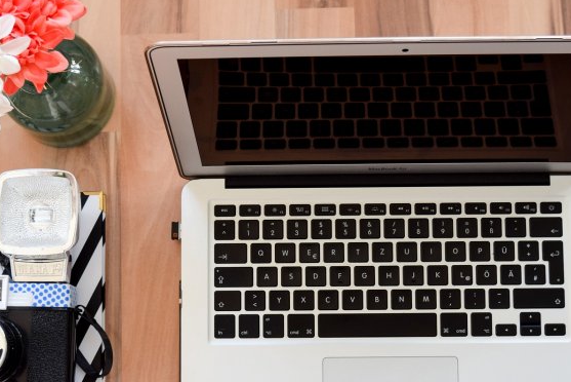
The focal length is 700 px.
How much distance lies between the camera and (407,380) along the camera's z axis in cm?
77

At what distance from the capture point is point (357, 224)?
78 centimetres

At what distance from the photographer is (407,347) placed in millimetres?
771

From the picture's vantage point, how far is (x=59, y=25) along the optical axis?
67 cm

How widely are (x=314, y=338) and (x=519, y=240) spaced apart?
254mm

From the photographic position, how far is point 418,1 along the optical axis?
2.87ft

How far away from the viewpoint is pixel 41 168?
0.81m

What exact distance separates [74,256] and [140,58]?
255 mm

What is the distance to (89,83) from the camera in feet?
2.63

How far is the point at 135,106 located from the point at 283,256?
0.88 ft

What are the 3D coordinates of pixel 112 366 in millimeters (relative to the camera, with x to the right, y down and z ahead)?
(-205, 207, 813)

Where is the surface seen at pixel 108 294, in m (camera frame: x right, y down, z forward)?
(-0.21, 0.12, 0.83)

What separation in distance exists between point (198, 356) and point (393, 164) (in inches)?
12.0

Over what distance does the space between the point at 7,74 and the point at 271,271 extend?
33cm

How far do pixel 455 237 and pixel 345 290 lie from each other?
0.14 meters

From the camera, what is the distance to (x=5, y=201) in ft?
2.54

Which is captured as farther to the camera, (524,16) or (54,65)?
(524,16)

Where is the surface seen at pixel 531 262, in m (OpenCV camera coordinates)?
(0.27, 0.08, 0.77)

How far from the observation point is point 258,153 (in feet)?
2.44

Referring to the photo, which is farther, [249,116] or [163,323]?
[163,323]

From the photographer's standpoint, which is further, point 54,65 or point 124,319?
point 124,319
